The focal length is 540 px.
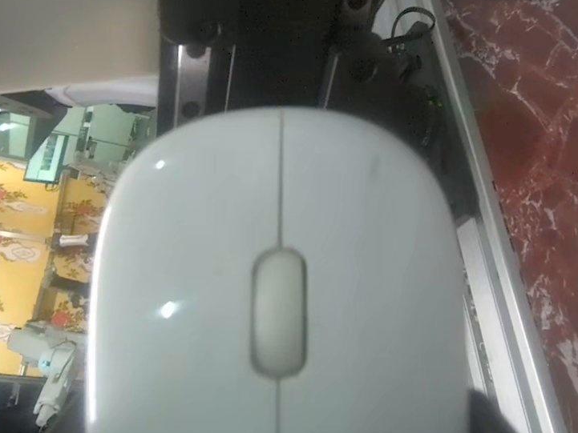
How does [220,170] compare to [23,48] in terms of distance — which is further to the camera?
[23,48]

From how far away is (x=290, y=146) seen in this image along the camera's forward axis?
3.06 inches

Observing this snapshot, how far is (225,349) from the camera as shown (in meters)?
0.076

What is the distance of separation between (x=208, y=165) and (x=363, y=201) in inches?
0.90

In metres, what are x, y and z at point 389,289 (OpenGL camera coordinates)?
(0.014, -0.009, -0.079)

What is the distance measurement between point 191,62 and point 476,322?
1.097 feet

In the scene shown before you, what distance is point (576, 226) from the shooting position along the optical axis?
34.3 centimetres

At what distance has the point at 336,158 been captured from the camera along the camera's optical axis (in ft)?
0.260

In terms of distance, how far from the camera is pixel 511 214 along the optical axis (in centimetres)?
39.4

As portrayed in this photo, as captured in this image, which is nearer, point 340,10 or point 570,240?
point 340,10

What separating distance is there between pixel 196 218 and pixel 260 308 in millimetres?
14

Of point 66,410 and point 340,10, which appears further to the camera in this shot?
point 340,10

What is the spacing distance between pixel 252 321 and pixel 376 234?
0.81 inches

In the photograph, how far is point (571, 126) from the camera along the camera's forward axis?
0.350 metres

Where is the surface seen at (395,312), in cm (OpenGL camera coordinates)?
(1.5, -1.2, -7.9)

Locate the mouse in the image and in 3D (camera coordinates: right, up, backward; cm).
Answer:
(276,342), at (-0.2, -1.5, -7.6)

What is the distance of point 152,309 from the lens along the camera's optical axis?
7.7cm

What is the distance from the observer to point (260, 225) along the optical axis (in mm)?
77
